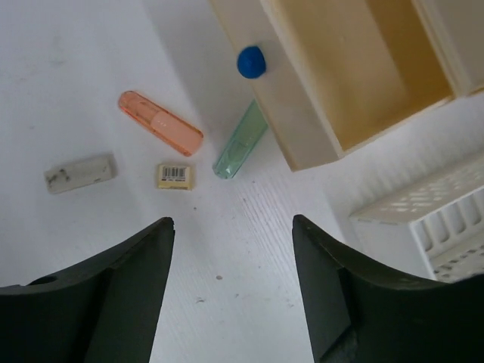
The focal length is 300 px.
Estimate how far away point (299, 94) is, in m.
0.15
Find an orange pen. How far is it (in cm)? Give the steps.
Position in the image: (167, 126)
Opposite edges: (121, 95), (199, 147)
Size in pixels = sqrt((199 - 121)^2 + (147 - 95)^2) = 94 px
Actual size ≈ 8.6 cm
Depth = focal length * actual size / size in pixels = 300 * 8.6 / 94 = 27.4 cm
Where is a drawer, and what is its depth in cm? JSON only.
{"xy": [353, 66], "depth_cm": 22.5}
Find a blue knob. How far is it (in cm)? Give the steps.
Position in the image: (251, 62)
Opposite edges: (251, 46), (251, 78)
Size in pixels = 78 - 46 = 32 px
Actual size ≈ 1.8 cm
Depth = focal length * actual size / size in pixels = 300 * 1.8 / 32 = 16.9 cm
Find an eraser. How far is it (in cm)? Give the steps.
Position in the image: (78, 174)
Opposite edges: (46, 183), (111, 165)
Size in pixels = sqrt((111 - 46)^2 + (183 - 165)^2) = 67 px
Actual size ≈ 5.5 cm
Depth = focal length * actual size / size in pixels = 300 * 5.5 / 67 = 24.6 cm
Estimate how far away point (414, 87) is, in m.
0.23
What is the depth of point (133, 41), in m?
0.28
